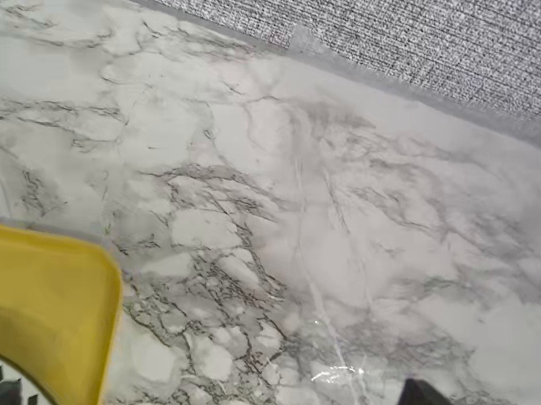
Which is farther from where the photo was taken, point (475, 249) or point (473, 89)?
point (473, 89)

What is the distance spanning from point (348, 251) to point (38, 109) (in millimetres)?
292

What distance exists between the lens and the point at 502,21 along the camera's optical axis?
1.577 ft

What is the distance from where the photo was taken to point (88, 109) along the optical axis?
0.319 m

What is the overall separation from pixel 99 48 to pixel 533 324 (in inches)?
18.41

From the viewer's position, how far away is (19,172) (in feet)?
0.885

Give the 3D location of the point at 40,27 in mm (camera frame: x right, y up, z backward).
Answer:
(-228, 163, -342)

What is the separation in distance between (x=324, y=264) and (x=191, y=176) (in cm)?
13.1

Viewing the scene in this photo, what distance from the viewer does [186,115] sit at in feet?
1.170

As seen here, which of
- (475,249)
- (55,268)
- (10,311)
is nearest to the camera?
(10,311)

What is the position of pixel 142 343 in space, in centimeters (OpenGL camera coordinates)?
(-8.7, -8.8, -25.1)

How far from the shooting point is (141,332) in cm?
25.4

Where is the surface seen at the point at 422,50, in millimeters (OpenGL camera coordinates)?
(182, 178, -509)

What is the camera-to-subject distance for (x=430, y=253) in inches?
15.22

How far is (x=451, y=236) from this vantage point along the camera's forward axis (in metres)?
0.406

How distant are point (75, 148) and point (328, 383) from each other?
0.257 metres

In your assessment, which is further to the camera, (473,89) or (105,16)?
(473,89)

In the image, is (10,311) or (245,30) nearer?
(10,311)

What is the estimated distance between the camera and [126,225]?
0.284 metres

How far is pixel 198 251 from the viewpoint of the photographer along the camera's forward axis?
29.8 cm

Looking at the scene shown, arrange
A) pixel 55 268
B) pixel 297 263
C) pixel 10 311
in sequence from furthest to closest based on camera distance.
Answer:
pixel 297 263
pixel 55 268
pixel 10 311

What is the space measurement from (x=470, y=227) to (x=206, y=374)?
0.982 ft

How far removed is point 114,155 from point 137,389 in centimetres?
16.9
